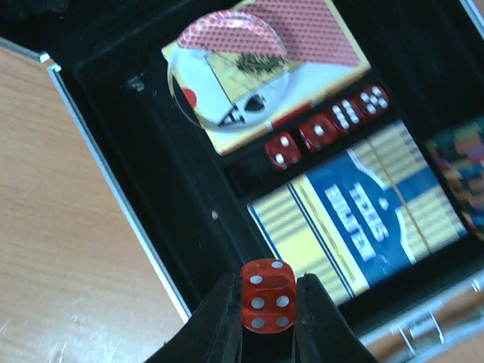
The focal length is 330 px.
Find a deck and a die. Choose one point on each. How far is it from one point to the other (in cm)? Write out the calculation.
Deck: at (367, 219), depth ~ 16.4 cm
Die: at (268, 310), depth ~ 7.0 cm
Gap across the image ~ 5.1 cm
Depth gap = 16.4 - 7.0 = 9.4 cm
Total distance = sqrt(gap across the image**2 + depth gap**2) = sqrt(5.1**2 + 9.4**2) = 10.7 cm
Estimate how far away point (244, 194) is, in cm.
17.9
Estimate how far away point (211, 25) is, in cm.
16.8
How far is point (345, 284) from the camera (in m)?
0.17
